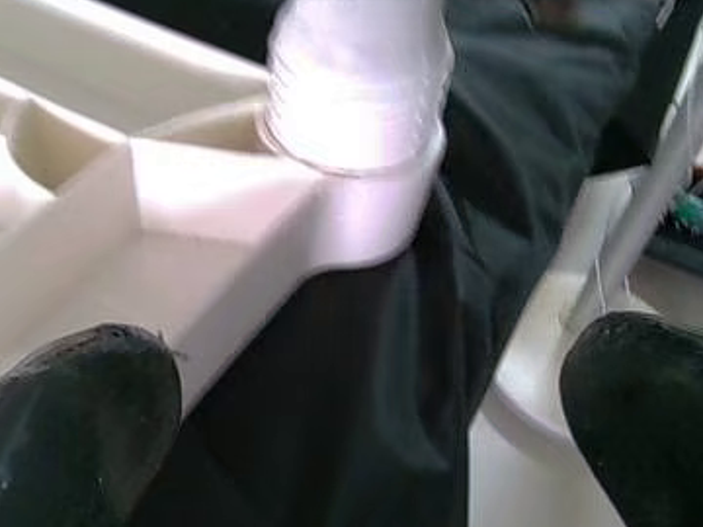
depth of the spot at (207, 258)
Give it in millimeters. It's roughly 221 mm from the lens.
The spot at (288, 121) is how far from the camera in millimeters? That's 208 mm.
Work out how much farther the spot at (489, 65) lies from the camera than the spot at (604, 459) does. Give it in millimeters. Depth difference is 222 mm.
Between the spot at (229, 209) and the spot at (489, 65), what's the distance in millimeters? Approximately 142 mm.
Is the spot at (69, 155) at less than 90 mm from the camera? (Y/N) N
Can you tell how far the spot at (229, 209) is from the camera in millimeters? Its depth is about 221 mm.
